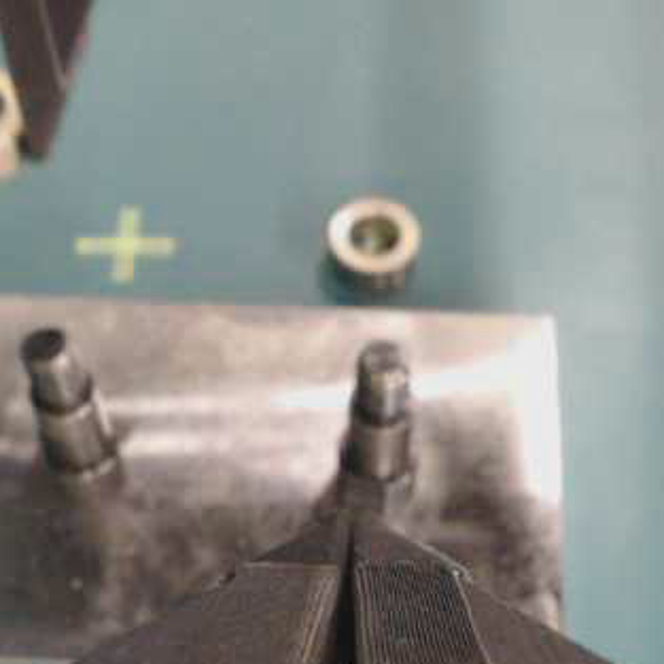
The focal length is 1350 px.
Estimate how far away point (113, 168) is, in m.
0.396
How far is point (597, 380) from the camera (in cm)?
36.7
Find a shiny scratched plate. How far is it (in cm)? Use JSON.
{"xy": [223, 397], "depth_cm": 33.6}
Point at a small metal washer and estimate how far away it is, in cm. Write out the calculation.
Location: (374, 232)
Edges: (326, 228), (417, 258)
Apparent size = √((417 - 326)² + (258 - 228)²) = 96 px
True size ≈ 2.7 cm
Depth = focal length × true size / apparent size = 1350 × 2.7 / 96 = 38.0 cm
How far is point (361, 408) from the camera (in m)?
0.286
